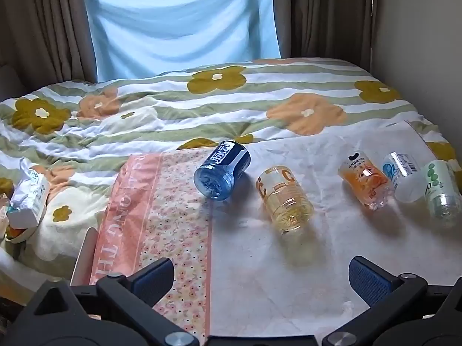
**Question:** Which border of the image, left or right, is nearer to the green cup near [442, 188]?
**Answer:** Right.

**Question:** Should a gripper that must stay clear of the blue cup near [222, 170] avoid moving right from the orange cup near [366, 179], as seen by the camera?
**Answer:** No.

